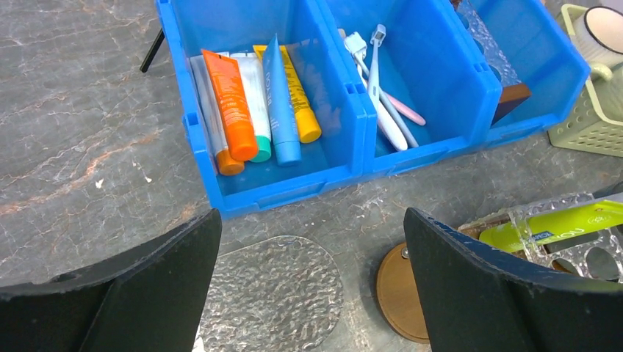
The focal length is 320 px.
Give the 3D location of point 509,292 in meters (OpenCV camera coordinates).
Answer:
(0.042, 0.025, 0.069)

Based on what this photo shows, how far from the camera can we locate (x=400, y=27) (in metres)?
0.43

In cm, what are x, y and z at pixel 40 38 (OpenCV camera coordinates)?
(-33.2, -16.7, 37.9)

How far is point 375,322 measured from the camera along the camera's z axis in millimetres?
330

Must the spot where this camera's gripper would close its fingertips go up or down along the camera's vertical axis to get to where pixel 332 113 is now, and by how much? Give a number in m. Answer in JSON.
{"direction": "up", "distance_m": 0.085}

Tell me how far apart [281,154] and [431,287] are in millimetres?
258

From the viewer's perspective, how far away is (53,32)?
1.265 feet

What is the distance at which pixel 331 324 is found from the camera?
0.32 meters

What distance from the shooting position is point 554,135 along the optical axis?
463 mm

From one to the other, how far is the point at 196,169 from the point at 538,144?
47.7 cm

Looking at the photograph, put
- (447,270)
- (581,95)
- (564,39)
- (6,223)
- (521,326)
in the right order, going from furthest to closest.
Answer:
(581,95), (564,39), (6,223), (447,270), (521,326)

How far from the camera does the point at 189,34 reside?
14.41 inches

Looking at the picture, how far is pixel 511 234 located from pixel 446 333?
24.0 cm

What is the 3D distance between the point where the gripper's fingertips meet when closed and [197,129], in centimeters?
15.1

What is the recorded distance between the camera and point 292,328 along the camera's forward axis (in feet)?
1.03

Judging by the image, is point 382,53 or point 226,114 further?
point 382,53

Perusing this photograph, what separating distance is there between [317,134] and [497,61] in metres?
0.26

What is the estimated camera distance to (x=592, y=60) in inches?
17.36

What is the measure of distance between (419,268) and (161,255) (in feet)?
0.31

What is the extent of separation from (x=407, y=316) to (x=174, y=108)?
1.136 feet

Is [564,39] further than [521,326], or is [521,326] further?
[564,39]

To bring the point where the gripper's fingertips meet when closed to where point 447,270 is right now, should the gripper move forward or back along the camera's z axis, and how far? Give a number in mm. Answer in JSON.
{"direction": "back", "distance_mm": 48}

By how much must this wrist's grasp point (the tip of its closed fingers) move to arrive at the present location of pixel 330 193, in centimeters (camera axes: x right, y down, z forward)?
(1.9, 0.1, 22.6)

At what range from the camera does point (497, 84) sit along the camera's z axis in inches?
13.12

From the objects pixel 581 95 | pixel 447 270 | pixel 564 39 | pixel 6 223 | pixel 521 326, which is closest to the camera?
pixel 521 326

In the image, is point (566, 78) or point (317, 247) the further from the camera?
point (566, 78)

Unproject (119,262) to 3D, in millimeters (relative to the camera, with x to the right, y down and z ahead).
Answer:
(-53, 23, 85)
